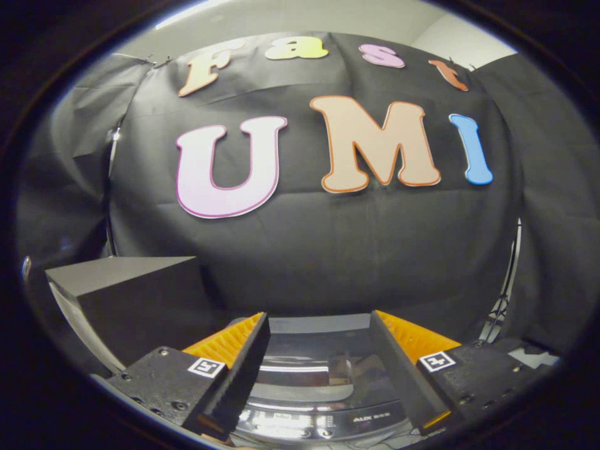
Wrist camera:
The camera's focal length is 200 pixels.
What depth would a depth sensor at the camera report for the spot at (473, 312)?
about 45.8 cm
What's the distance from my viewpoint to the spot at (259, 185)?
about 45.0 cm
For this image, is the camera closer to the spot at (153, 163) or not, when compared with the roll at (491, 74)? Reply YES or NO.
no roll in this image
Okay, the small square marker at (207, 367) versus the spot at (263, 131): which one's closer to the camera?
the small square marker at (207, 367)
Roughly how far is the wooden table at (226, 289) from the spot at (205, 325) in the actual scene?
not in frame
